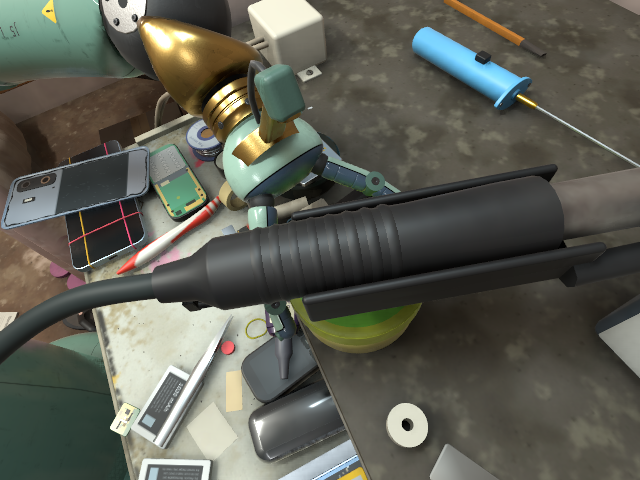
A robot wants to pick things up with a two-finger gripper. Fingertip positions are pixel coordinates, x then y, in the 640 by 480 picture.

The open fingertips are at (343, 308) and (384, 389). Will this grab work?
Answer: No

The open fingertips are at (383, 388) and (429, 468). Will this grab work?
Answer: Yes

